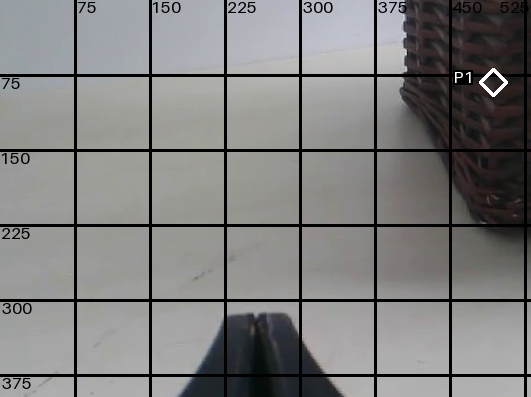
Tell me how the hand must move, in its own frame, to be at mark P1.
5.8 in right, 0.8 in up, 9.9 in forward
